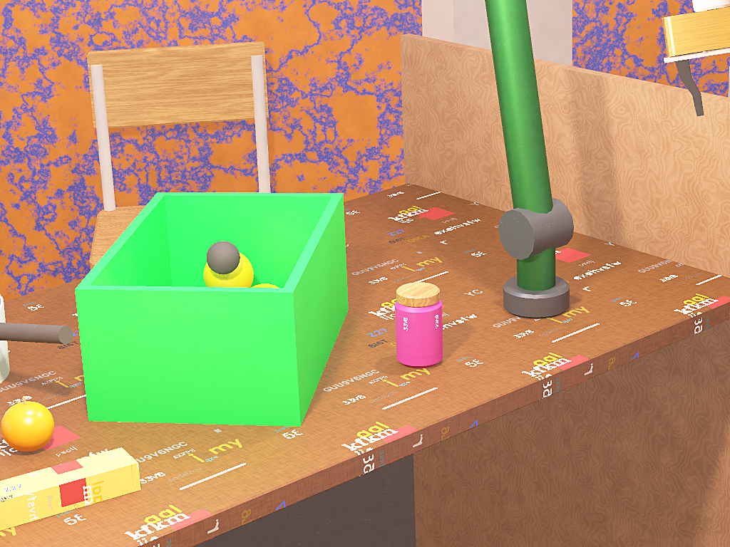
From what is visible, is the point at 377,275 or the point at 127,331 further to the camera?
the point at 377,275

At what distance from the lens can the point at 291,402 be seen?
1.98m

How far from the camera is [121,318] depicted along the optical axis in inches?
77.65

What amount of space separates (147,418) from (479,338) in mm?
470

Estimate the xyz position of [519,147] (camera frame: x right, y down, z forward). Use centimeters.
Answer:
(20.5, -16.8, 223.3)

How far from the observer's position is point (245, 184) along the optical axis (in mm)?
4420

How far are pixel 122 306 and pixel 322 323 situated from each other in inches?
11.20

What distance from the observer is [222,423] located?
2002mm

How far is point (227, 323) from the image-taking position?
6.416 feet

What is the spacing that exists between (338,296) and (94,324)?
39.9 cm

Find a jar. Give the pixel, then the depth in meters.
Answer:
[418, 325], 2.111 meters

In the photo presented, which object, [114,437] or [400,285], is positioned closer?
[114,437]

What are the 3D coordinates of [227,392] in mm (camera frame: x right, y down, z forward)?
(-162, 140, 1986)

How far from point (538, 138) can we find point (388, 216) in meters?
0.54

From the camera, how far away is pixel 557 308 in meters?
2.28

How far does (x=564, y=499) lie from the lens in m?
2.80

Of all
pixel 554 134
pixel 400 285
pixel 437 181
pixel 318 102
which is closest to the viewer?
pixel 400 285

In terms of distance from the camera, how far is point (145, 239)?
87.09 inches
